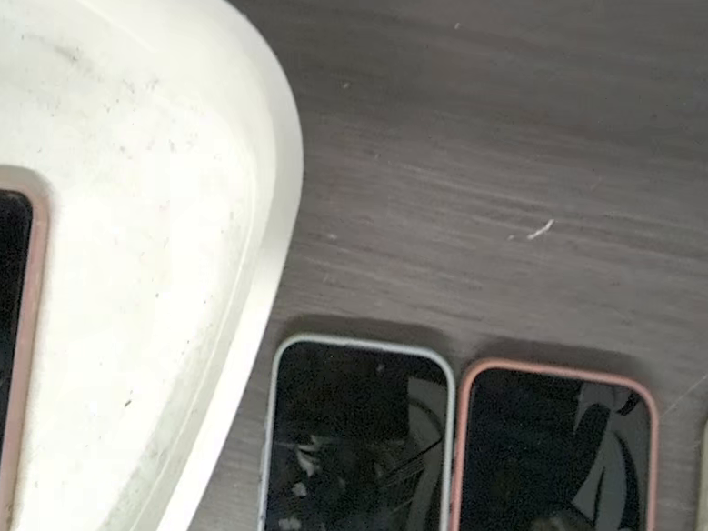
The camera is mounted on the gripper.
The estimated depth of the surface at [459, 97] from the camera is 0.269 m.
In the real scene, the surface at [670, 463] and the surface at [385, 365] are separated by 0.116 m, point to point.
Along the camera's viewing axis, the surface at [479, 348] is 0.268 m out.
The range from the camera to the surface at [380, 157] is 0.267 m.
